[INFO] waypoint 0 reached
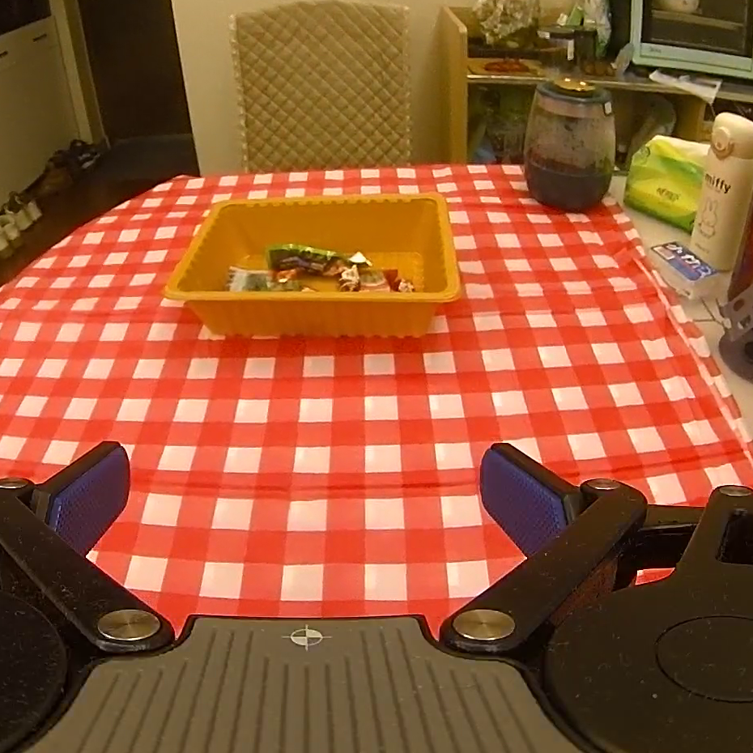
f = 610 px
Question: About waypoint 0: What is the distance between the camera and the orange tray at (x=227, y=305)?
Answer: 0.580 m.

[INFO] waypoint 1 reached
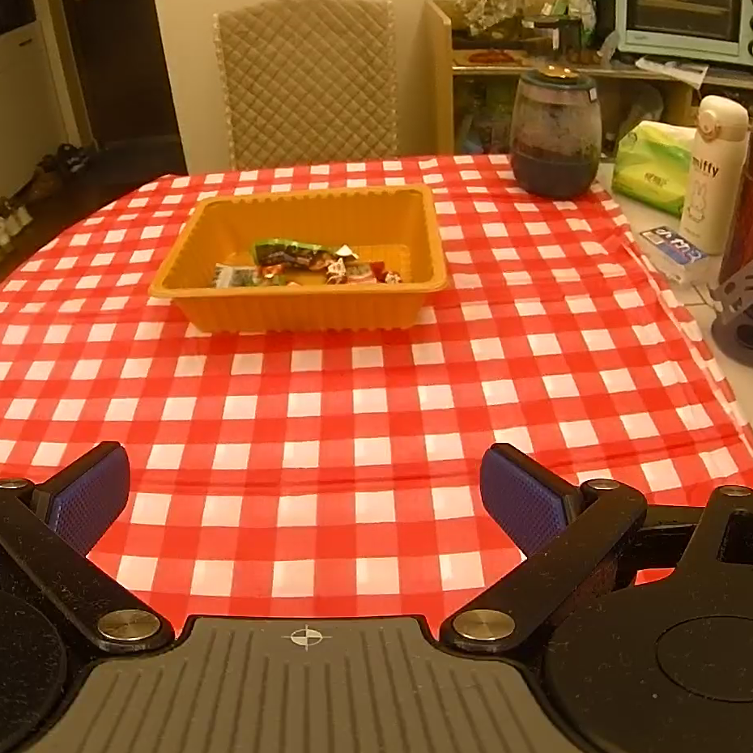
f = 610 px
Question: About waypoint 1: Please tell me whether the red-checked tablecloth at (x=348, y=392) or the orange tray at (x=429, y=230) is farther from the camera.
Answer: The orange tray.

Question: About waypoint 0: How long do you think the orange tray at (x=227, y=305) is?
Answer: 0.285 m.

